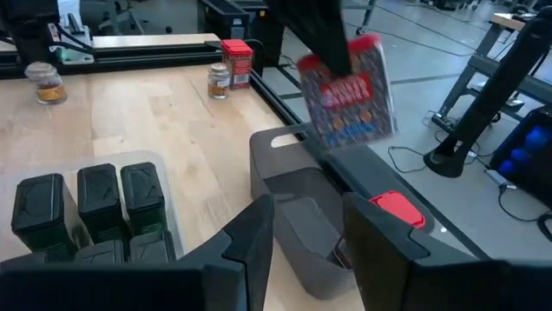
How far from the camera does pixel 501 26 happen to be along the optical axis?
1956 mm

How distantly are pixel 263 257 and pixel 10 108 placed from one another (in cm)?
54.7

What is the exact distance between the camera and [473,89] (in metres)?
2.480

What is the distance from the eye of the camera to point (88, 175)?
25.4 centimetres

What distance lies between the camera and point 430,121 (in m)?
2.456

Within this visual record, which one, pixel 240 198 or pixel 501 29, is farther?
pixel 501 29

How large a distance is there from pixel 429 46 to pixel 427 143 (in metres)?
2.591

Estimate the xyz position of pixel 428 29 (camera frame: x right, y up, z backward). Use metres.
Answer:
(2.505, 2.062, -4.556)

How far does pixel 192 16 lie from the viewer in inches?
131.48

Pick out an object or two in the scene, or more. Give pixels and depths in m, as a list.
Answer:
- jar (219, 79): 0.521 m

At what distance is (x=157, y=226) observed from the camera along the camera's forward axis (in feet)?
0.852

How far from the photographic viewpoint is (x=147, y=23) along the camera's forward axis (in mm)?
2939

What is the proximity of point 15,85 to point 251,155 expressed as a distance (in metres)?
0.453

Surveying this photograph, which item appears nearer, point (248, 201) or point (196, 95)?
point (248, 201)

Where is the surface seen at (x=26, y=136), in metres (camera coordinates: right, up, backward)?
(-0.352, 0.026, -0.393)

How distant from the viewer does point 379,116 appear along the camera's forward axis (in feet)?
0.742

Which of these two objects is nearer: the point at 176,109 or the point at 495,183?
the point at 176,109

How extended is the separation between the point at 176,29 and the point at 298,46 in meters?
1.368
